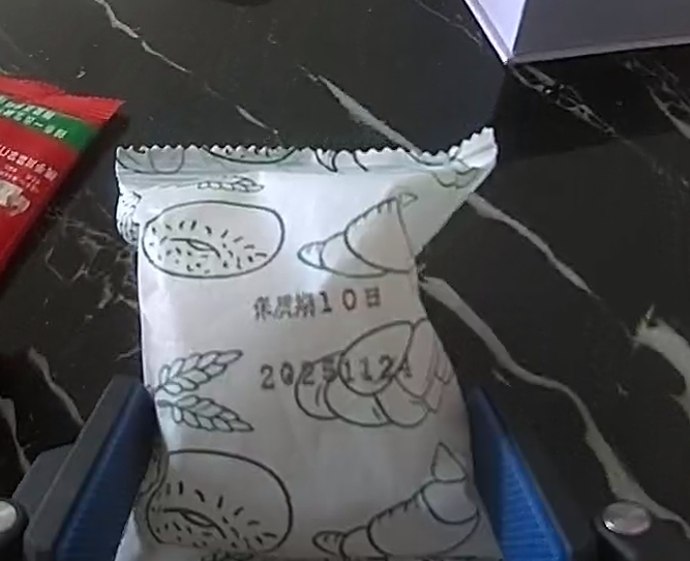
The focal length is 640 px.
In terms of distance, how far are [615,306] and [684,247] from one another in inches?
1.31

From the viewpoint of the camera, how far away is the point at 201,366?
0.346 ft

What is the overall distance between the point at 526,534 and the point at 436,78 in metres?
0.151

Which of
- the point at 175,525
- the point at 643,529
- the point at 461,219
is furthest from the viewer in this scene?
the point at 461,219

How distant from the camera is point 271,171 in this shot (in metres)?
0.127

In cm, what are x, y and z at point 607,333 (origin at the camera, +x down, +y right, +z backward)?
(1.5, 6.9, -15.8)

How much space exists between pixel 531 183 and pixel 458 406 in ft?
0.298

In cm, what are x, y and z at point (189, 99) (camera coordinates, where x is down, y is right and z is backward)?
(-5.7, -4.9, -19.2)

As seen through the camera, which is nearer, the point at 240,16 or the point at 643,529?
the point at 643,529

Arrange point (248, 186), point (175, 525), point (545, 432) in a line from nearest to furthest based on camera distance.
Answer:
point (175, 525) → point (248, 186) → point (545, 432)

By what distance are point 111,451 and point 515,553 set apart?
0.064 meters

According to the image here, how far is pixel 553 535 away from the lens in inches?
3.05

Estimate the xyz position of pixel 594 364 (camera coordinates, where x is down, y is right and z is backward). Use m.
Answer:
(0.022, 0.064, -0.154)

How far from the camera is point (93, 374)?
0.495ft

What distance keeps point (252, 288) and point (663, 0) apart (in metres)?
0.179

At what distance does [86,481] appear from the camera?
0.274 ft

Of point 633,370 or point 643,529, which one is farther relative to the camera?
point 633,370

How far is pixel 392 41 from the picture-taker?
0.672 feet

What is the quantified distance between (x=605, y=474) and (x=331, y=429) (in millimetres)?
80

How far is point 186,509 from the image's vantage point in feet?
0.332

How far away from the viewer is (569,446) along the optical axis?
14.4cm

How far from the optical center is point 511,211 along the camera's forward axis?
17.4 cm

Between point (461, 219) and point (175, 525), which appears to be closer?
point (175, 525)
